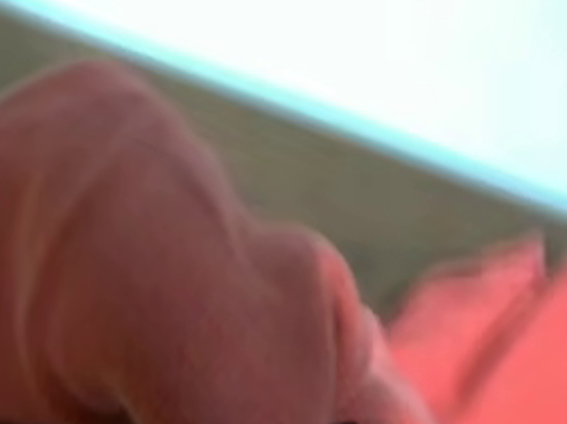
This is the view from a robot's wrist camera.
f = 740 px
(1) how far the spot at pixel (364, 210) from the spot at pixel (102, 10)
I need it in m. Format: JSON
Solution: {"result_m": 0.210}
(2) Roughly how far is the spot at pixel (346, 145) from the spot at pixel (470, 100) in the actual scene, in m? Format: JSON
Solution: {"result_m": 0.090}
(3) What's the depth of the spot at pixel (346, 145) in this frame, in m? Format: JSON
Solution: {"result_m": 0.506}
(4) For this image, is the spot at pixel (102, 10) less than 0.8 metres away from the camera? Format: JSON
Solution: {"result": true}
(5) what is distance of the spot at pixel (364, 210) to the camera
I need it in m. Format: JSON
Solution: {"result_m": 0.484}
